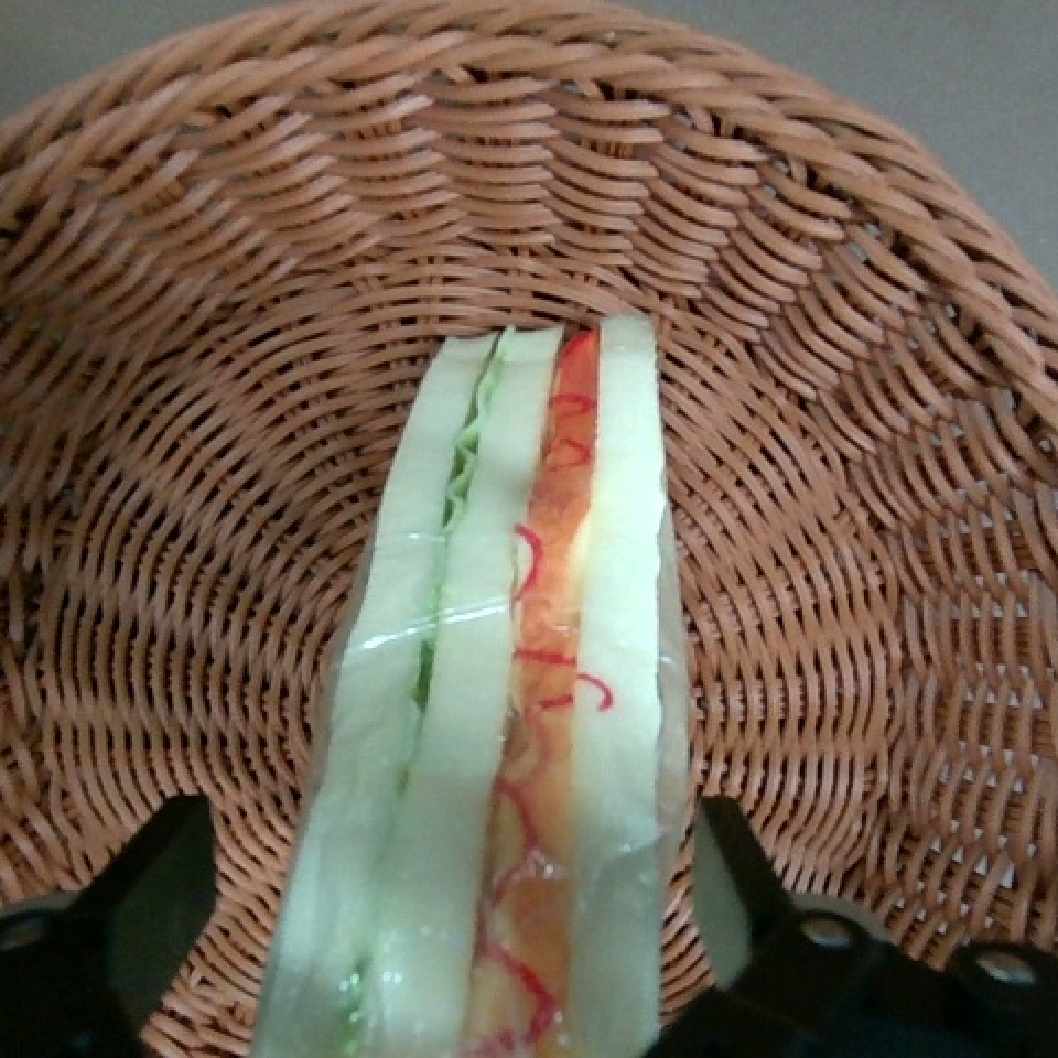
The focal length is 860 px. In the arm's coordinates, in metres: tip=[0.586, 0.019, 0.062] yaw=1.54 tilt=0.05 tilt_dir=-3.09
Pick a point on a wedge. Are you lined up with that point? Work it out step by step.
Wedge: at (463, 895)
Going straight down, the gripper lands at: (460, 814)
Offset right in the picture ≈ 0.005 m
Offset up in the picture ≈ 0.012 m, ignoring height (the point only appears below the landing spot because of the viewpoint)
Picture right, in the arm's axes = (cos(yaw), sin(yaw)) = (cos(1.54), sin(1.54)) = (0.031, 1.000)
Picture up, in the arm's axes = (-sin(yaw), cos(yaw)) = (-1.000, 0.031)
Move = offset right * picture right + offset up * picture up = 0.005 * (0.031, 1.000) + 0.012 * (-1.000, 0.031) = (-0.012, 0.005) m
Goal = tip + move = (0.586, 0.019) + (-0.012, 0.005) = (0.574, 0.024) m
Distance to move = sqrt((-0.012)^2 + 0.005^2) = 0.013 m
Lined up (within 0.02 m)? 0.013 < 0.02, so yes
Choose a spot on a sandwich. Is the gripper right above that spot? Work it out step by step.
Sandwich: at (505, 726)
Going straight down, the gripper lands at: (460, 814)
Offset right in the picture ≈ 0.010 m
Offset up in the picture ≈ 0.030 m
Picture right, in the arm's axes = (cos(yaw), sin(yaw)) = (cos(1.54), sin(1.54)) = (0.031, 1.000)
Picture up, in the arm's axes = (-sin(yaw), cos(yaw)) = (-1.000, 0.031)
Move = offset right * picture right + offset up * picture up = 0.010 * (0.031, 1.000) + 0.030 * (-1.000, 0.031) = (-0.030, 0.011) m
Goal = tip + move = (0.586, 0.019) + (-0.030, 0.011) = (0.556, 0.030) m
Distance to move = sqrt((-0.030)^2 + 0.011^2) = 0.032 m
Lined up (within 0.02 m)? 0.032 >= 0.02, so no
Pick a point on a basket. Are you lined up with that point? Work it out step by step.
Basket: at (78, 510)
Going straight down, the gripper lands at: (460, 814)
Offset right in the picture ≈ -0.095 m
Offset up in the picture ≈ 0.055 m
Picture right, in the arm's axes = (cos(yaw), sin(yaw)) = (cos(1.54), sin(1.54)) = (0.031, 1.000)
Picture up, in the arm's axes = (-sin(yaw), cos(yaw)) = (-1.000, 0.031)
Move = offset right * picture right + offset up * picture up = -0.095 * (0.031, 1.000) + 0.055 * (-1.000, 0.031) = (-0.058, -0.093) m
Goal = tip + move = (0.586, 0.019) + (-0.058, -0.093) = (0.528, -0.074) m
Distance to move = sqrt((-0.058)^2 + (-0.093)^2) = 0.110 m
Lined up (within 0.02 m)? 0.110 >= 0.02, so no
